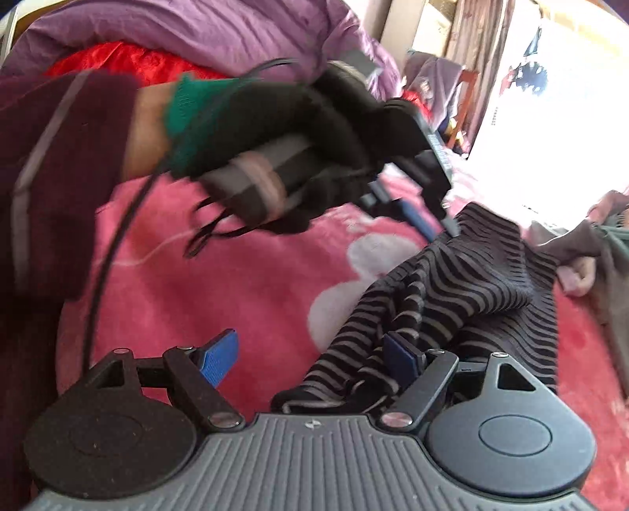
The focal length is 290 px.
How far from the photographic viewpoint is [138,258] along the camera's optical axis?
0.209 metres

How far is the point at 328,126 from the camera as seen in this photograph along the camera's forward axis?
16.9cm

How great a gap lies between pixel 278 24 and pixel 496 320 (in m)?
0.836

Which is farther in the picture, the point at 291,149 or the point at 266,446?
the point at 291,149

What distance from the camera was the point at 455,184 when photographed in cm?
58.8

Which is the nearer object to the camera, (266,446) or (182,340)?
(266,446)

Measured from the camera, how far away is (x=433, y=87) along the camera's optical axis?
116.3 cm

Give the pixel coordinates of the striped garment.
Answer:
(471, 283)

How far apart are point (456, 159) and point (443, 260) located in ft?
2.698

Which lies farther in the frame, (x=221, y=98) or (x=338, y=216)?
(x=338, y=216)

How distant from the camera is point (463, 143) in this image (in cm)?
142.3

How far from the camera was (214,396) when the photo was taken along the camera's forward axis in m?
0.065

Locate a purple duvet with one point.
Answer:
(196, 28)

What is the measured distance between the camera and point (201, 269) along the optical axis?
0.711 feet

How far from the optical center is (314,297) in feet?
0.727

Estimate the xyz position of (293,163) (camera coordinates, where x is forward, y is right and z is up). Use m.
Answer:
(0.167, -0.009, 0.061)

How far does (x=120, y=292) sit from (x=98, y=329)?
0.035 metres

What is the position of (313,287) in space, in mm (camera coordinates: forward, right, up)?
(231, 4, -17)

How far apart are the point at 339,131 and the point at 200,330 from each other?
0.506ft
